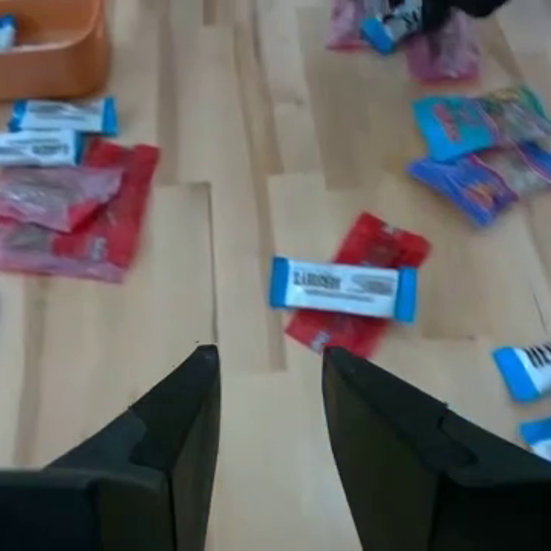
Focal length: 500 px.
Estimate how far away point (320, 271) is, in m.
0.323
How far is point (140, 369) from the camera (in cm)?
32.5
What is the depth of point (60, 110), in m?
0.417
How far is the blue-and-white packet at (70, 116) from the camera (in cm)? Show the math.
Real size ~ 9.0 cm
Edges: (13, 116), (117, 116)
Size in the image = 117 - 13 = 104 px
Depth = focal length * real size / size in the image = 500 * 9.0 / 104 = 43.3 cm
